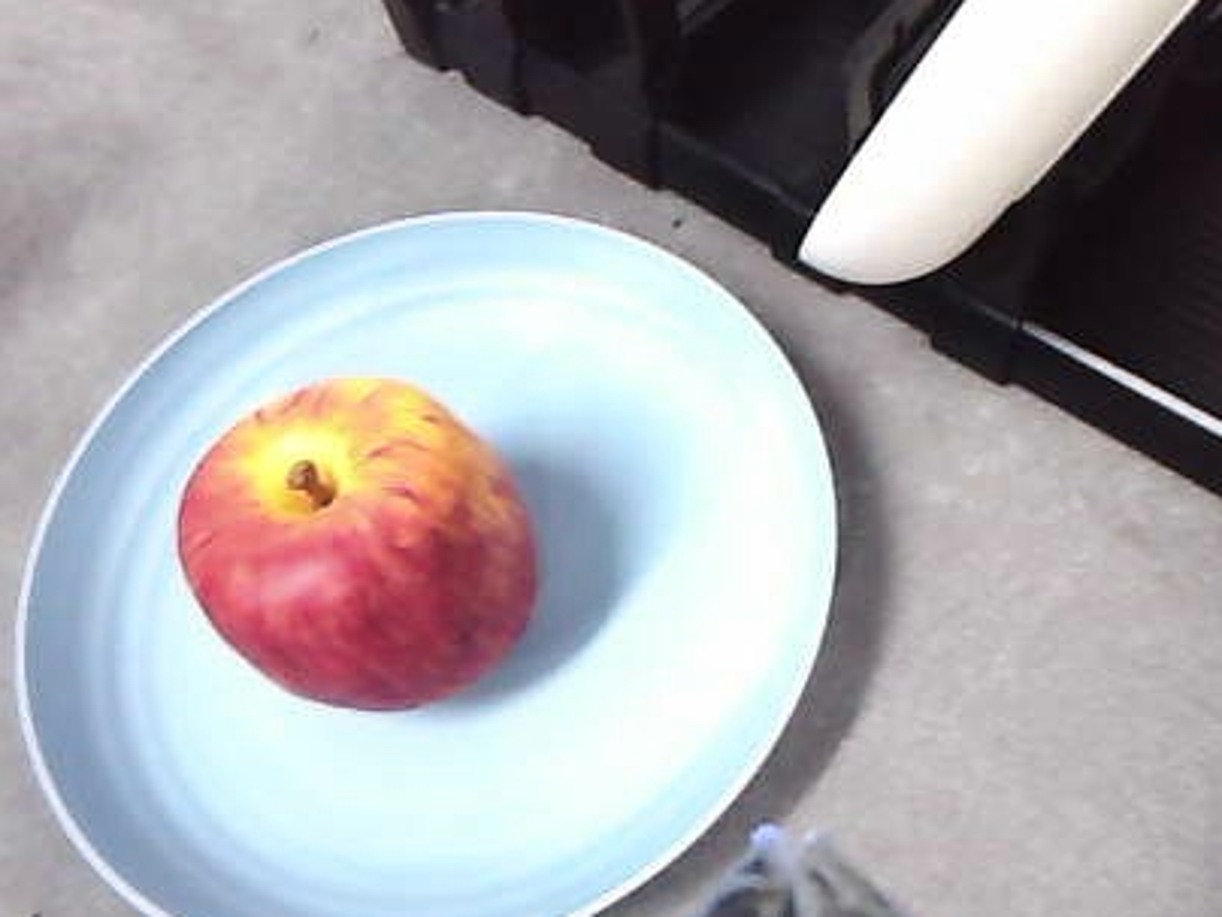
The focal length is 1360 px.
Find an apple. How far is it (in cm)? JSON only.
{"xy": [361, 543], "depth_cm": 27.7}
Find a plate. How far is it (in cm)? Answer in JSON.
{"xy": [651, 655], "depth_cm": 33.2}
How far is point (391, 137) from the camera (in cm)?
41.1
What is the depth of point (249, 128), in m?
0.42
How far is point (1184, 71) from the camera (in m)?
0.36
